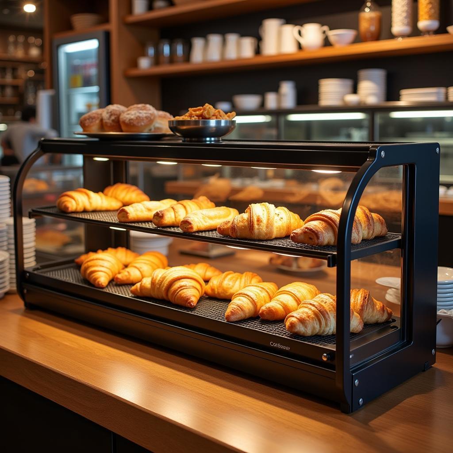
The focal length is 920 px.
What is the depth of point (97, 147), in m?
2.026
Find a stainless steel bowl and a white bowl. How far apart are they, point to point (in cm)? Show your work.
Stainless steel bowl: at (202, 129), depth ≈ 189.6 cm
White bowl: at (247, 101), depth ≈ 336.8 cm
Difference across the image ≈ 28.5 cm
Depth difference = 336.8 - 189.6 = 147.2 cm
Straight-line distance = √(difference across the image² + depth difference²) = √(28.5² + 147.2²) = 149.9 cm
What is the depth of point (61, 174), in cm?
275.5
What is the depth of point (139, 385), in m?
1.768
